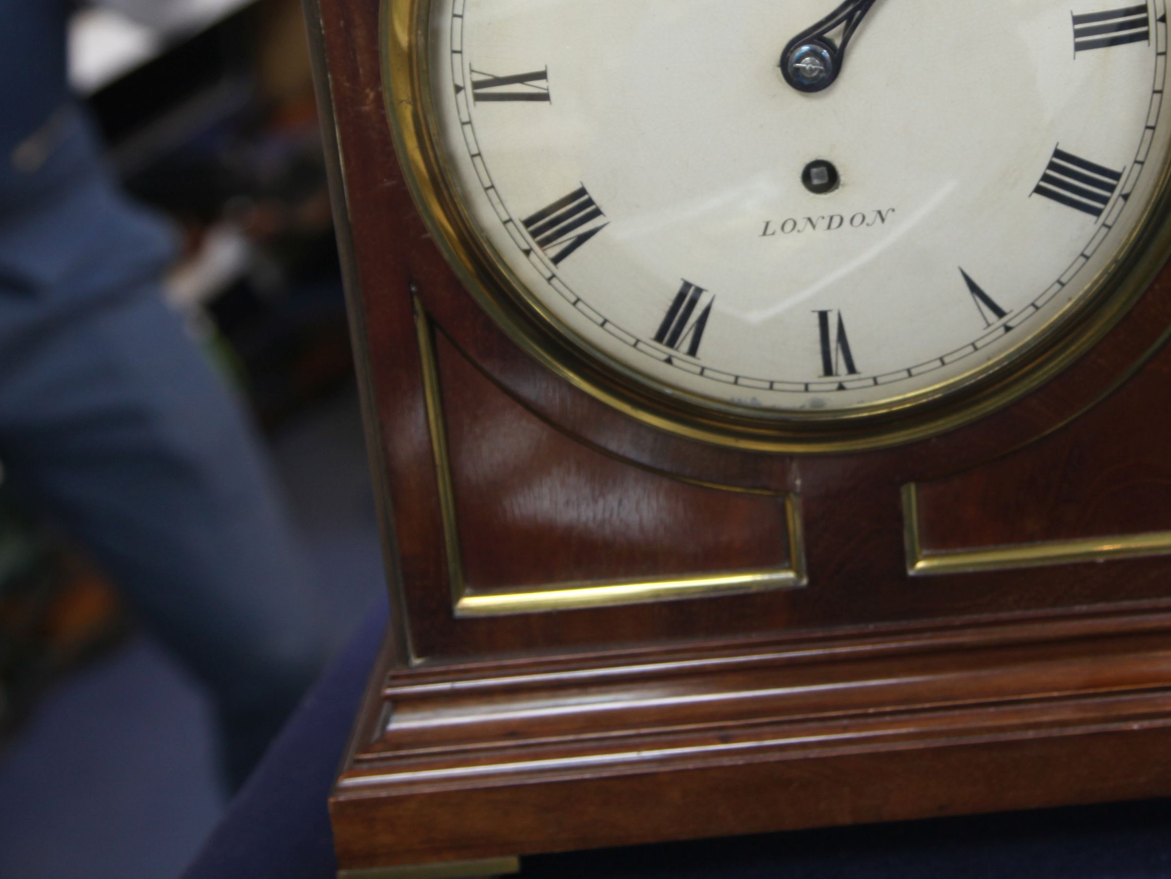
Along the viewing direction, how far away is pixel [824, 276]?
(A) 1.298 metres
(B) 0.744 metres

B

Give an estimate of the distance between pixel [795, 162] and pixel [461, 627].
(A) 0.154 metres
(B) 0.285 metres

A

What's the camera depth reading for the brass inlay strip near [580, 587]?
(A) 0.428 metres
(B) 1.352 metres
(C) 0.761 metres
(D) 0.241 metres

C

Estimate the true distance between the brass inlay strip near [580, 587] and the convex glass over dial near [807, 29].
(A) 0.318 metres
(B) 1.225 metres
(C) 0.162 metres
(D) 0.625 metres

C

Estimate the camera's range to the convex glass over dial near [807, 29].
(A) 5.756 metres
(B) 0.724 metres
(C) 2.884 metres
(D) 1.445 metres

B

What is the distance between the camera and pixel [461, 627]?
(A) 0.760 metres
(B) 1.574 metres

A

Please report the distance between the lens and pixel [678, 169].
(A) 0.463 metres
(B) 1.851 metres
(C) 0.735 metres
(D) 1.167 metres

C

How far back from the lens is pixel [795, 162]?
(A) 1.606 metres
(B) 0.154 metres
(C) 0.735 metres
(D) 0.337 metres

C

